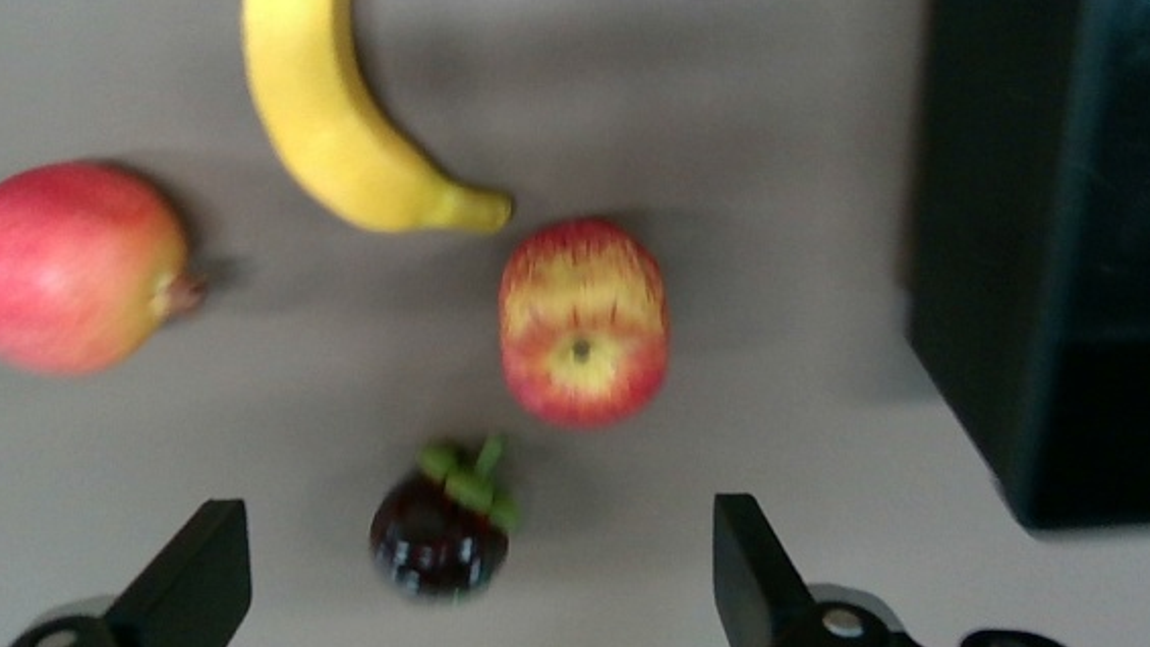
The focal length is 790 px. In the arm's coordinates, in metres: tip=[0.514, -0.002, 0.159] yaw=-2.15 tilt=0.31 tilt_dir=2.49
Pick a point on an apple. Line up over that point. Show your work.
Apple: pixel (581, 298)
Spot straight below the gripper: (518, 206)
Offset right in the image ~ 0.023 m
Offset up in the image ~ -0.014 m
Image right, in the arm's axes = (cos(yaw), sin(yaw)) = (cos(-2.15), sin(-2.15)) = (-0.547, -0.837)
Image up, in the arm's axes = (-sin(yaw), cos(yaw)) = (0.837, -0.547)
Move = offset right * image right + offset up * image up = 0.023 * (-0.547, -0.837) + (-0.014) * (0.837, -0.547) = (-0.024, -0.012) m
Goal = tip + move = (0.514, -0.002) + (-0.024, -0.012) = (0.490, -0.014) m
Length of the move = sqrt((-0.024)**2 + (-0.012)**2) = 0.027 m
Lined up before the move (within 0.02 m)? 0.027 >= 0.02, so no
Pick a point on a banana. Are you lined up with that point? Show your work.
Banana: pixel (332, 137)
Spot straight below the gripper: (518, 206)
Offset right in the image ~ -0.065 m
Offset up in the image ~ 0.040 m
Image right, in the arm's axes = (cos(yaw), sin(yaw)) = (cos(-2.15), sin(-2.15)) = (-0.547, -0.837)
Image up, in the arm's axes = (-sin(yaw), cos(yaw)) = (0.837, -0.547)
Move = offset right * image right + offset up * image up = -0.065 * (-0.547, -0.837) + 0.040 * (0.837, -0.547) = (0.069, 0.033) m
Goal = tip + move = (0.514, -0.002) + (0.069, 0.033) = (0.583, 0.031) m
Length of the move = sqrt(0.069**2 + 0.033**2) = 0.076 m
Lined up (within 0.02 m)? 0.076 >= 0.02, so no
